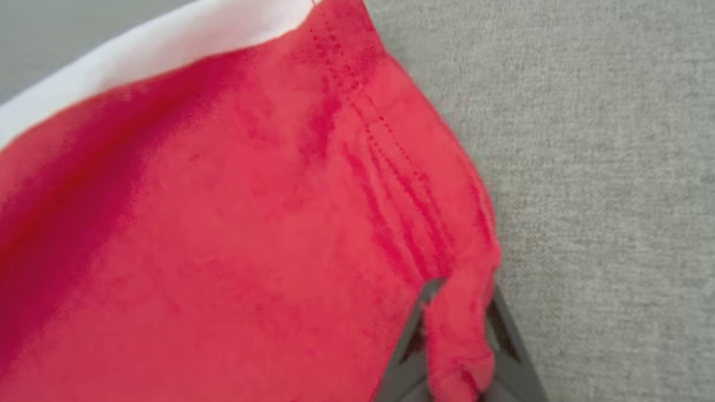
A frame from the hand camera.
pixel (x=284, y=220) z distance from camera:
5 in
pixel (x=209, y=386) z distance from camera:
4 in
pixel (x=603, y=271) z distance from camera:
4 in
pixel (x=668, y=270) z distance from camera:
4 in
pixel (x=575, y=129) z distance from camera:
5 in
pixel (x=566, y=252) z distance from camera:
4 in
